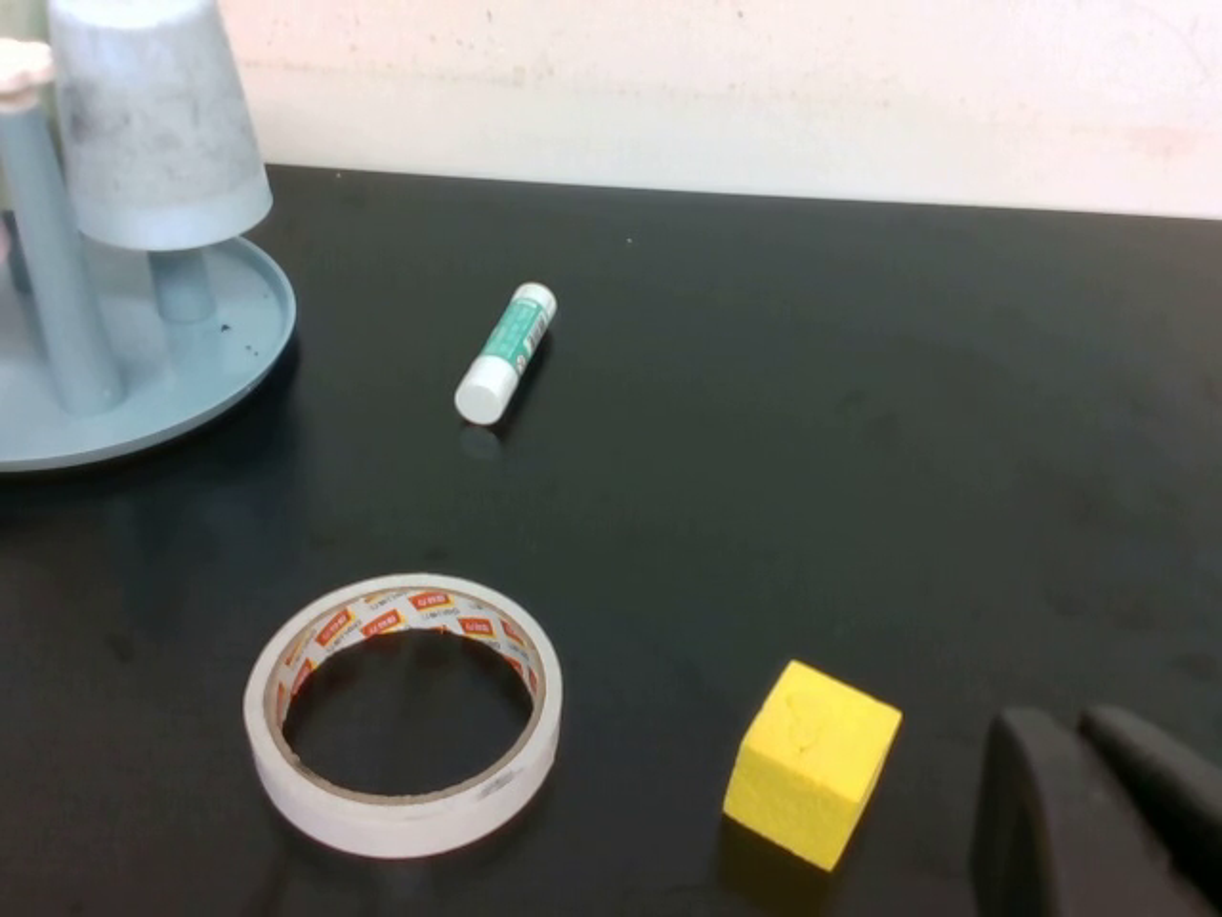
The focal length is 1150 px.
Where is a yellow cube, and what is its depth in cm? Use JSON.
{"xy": [816, 763], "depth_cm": 31.3}
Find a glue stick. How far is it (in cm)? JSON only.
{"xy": [506, 352], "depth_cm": 47.9}
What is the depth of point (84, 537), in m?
0.40
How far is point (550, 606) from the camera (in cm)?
39.2
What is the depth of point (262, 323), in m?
0.50
